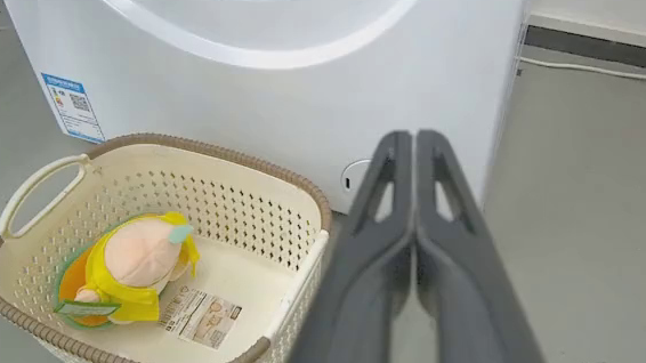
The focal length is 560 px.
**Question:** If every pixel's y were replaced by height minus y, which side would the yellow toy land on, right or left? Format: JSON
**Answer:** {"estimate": "left"}

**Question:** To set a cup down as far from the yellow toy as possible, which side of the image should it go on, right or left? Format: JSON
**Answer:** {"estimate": "right"}

